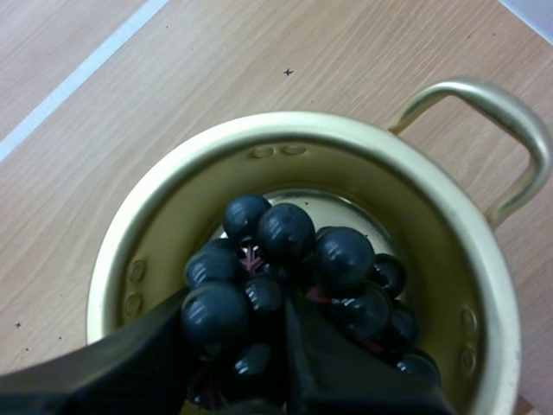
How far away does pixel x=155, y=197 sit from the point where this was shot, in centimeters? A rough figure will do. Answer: 14 cm
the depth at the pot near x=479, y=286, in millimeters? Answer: 116 mm
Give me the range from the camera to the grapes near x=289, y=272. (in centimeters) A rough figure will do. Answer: 12 cm
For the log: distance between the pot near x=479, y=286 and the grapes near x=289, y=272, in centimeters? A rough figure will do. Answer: 7 cm
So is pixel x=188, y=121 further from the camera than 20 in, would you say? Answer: Nope
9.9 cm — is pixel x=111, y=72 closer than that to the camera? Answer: Nope
